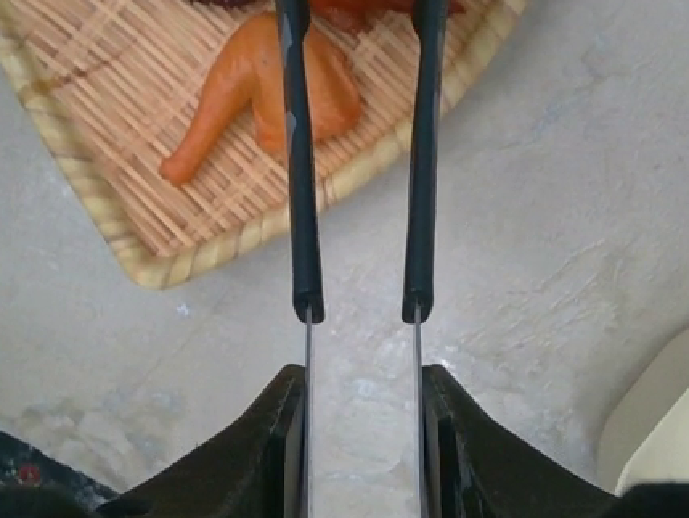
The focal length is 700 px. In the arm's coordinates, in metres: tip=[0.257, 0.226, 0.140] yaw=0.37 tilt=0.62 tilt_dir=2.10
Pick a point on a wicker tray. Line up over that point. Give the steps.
Wicker tray: at (103, 44)
Going straight down, the gripper lands at: (405, 272)
Gap right in the image ~ -0.106 m
Gap up in the image ~ 0.085 m
Image right, in the arm's axes = (cos(yaw), sin(yaw)) = (cos(0.37), sin(0.37)) = (0.932, 0.362)
Image up, in the arm's axes = (-sin(yaw), cos(yaw)) = (-0.362, 0.932)
Move = gap right * image right + gap up * image up = -0.106 * (0.932, 0.362) + 0.085 * (-0.362, 0.932) = (-0.130, 0.041) m
Target = tip + move = (0.257, 0.226) + (-0.130, 0.041) = (0.127, 0.267) m
Length of the move = sqrt((-0.130)**2 + 0.041**2) = 0.136 m
Already lined up (within 0.02 m)? 0.136 >= 0.02, so no
